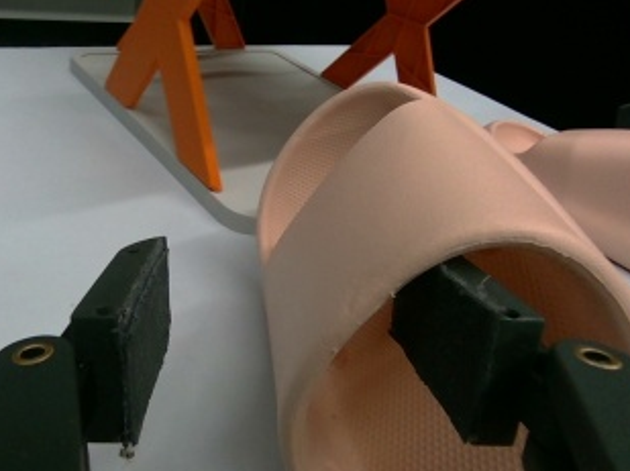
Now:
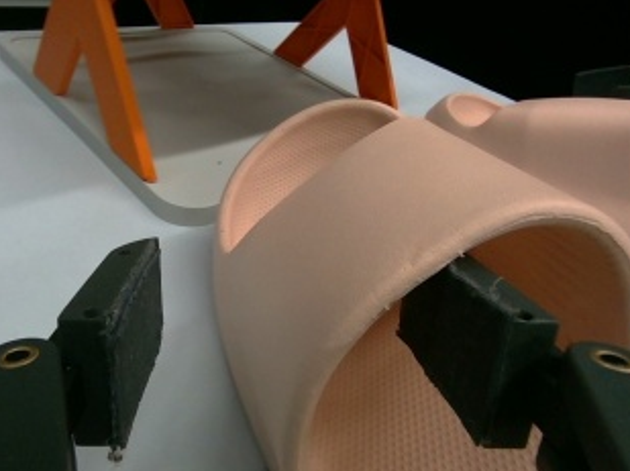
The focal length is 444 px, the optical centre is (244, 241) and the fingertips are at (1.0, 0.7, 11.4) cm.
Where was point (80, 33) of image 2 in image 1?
[158, 50]
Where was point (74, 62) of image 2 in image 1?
[149, 77]
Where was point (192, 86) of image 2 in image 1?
[247, 104]
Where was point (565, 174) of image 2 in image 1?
[610, 205]
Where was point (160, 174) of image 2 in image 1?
[224, 184]
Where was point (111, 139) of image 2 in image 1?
[179, 150]
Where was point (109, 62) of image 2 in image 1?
[185, 78]
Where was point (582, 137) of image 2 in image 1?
[628, 170]
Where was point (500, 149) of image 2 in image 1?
[544, 177]
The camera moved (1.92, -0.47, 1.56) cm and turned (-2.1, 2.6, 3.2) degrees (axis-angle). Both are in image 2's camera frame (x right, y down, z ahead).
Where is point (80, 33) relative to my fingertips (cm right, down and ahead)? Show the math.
In image 1: (158, 50)
Lens distortion: small
Corrected for the turn = (158, 50) rotated by (2.1, -2.6, -3.2) degrees = (124, 34)
Parallax in x = 124 − 80 = 44 px
Pixels from centre = 124 − 244 = -120 px
Depth = (focal length × move right − pixels from centre × move ahead) / parallax = (444 × 1.92 − (-120) × 1.56) / 44 = (852.48 − (-187.2)) / 44 = 1039.68 / 44 = 23.6 cm
Right of the camera = (x − centre x) × depth / focal length = (80 − 244) × 23.6 / 444 = -8.7 cm
Down from the camera = (y − centre y) × depth / focal length = (33 − 241) × 23.6 / 444 = -11.1 cm
From the fingertips = (right, down, depth) − fingertips = (-8.7, -11.1, 23.6) − (1.0, 0.7, 11.4) = (-9.7, -11.8, 12.2) cm
Would closing now pinch that exact spot? no
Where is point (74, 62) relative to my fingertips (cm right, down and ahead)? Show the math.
In image 1: (149, 77)
Lens distortion: small
Corrected for the turn = (149, 77) rotated by (2.1, -2.6, -3.2) degrees = (116, 63)
Parallax in x = 116 − 74 = 42 px
Pixels from centre = 116 − 244 = -128 px
Depth = (focal length × move right − pixels from centre × move ahead) / parallax = (444 × 1.92 − (-128) × 1.56) / 42 = (852.48 − (-199.68)) / 42 = 1052.16 / 42 = 25.1 cm
Right of the camera = (x − centre x) × depth / focal length = (74 − 244) × 25.1 / 444 = -9.6 cm
Down from the camera = (y − centre y) × depth / focal length = (62 − 241) × 25.1 / 444 = -10.1 cm
From the fingertips = (right, down, depth) − fingertips = (-9.6, -10.1, 25.1) − (1.0, 0.7, 11.4) = (-10.6, -10.8, 13.7) cm
Would closing now pinch that exact spot? no
